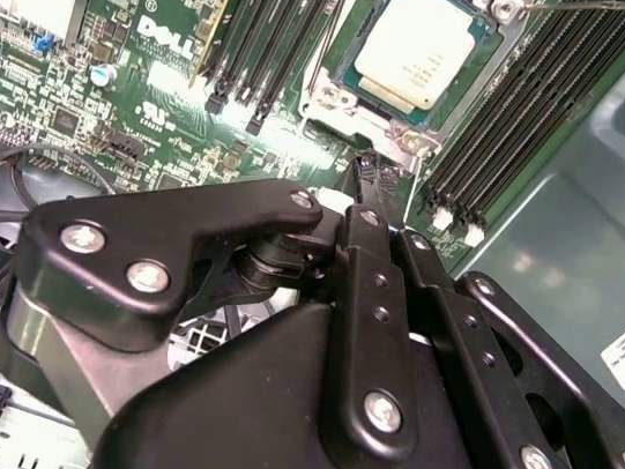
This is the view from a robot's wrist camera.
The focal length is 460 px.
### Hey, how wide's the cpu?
4.2 cm

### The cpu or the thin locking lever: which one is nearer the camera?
The thin locking lever

